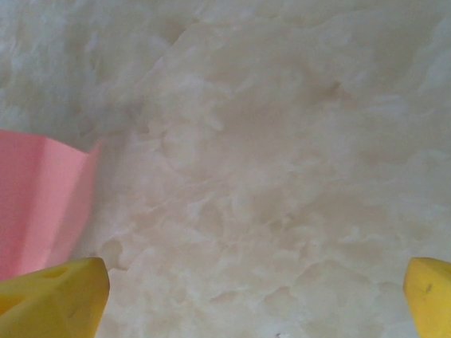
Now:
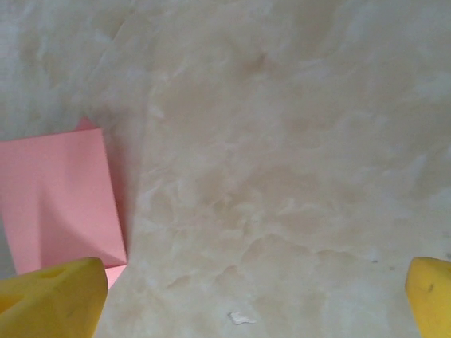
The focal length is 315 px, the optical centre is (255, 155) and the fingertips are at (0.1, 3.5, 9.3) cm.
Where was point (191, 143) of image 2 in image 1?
[251, 160]
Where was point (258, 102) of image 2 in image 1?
[328, 129]
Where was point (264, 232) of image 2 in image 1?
[323, 257]
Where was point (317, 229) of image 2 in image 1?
[380, 261]
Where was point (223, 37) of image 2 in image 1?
[295, 60]
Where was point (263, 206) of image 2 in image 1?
[324, 231]
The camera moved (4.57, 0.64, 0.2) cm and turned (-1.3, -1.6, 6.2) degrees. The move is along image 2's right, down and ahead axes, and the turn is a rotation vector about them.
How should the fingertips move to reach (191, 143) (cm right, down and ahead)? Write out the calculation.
In image 1: (251, 160)
Lens distortion: small
Corrected for the turn = (251, 160) rotated by (1.3, 1.6, -6.2) degrees = (260, 153)
Disparity in x = 260 − 191 = 69 px
Pixels from centre = 260 − 255 = 5 px
Depth = (focal length × move right − pixels from centre × move ahead) / disparity = (315 × 4.57 − 5 × 0.2) / 69 = (1439.55 − 1) / 69 = 1438.55 / 69 = 20.8 cm
Right of the camera = (x − centre x) × depth / focal length = (191 − 255) × 20.8 / 315 = -4.2 cm
Down from the camera = (y − centre y) × depth / focal length = (143 − 155) × 20.8 / 315 = -0.8 cm
From the fingertips = (right, down, depth) − fingertips = (-4.2, -0.8, 20.8) − (0.1, 3.5, 9.3) = (-4.3, -4.3, 11.5) cm
Would the fingertips close on that exact spot? no
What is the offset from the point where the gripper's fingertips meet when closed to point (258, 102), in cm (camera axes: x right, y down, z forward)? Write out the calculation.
In image 1: (328, 129)
Lens distortion: small
Corrected for the turn = (328, 129) rotated by (1.3, 1.6, -6.2) degrees = (334, 113)
Disparity in x = 334 − 258 = 76 px
Pixels from centre = 334 − 255 = 79 px
Depth = (focal length × move right − pixels from centre × move ahead) / disparity = (315 × 4.57 − 79 × 0.2) / 76 = (1439.55 − 15.8) / 76 = 1423.75 / 76 = 18.7 cm
Right of the camera = (x − centre x) × depth / focal length = (258 − 255) × 18.7 / 315 = 0.2 cm
Down from the camera = (y − centre y) × depth / focal length = (102 − 155) × 18.7 / 315 = -3.1 cm
From the fingertips = (right, down, depth) − fingertips = (0.2, -3.1, 18.7) − (0.1, 3.5, 9.3) = (0.1, -6.6, 9.4) cm
Would the fingertips close on that exact spot? no
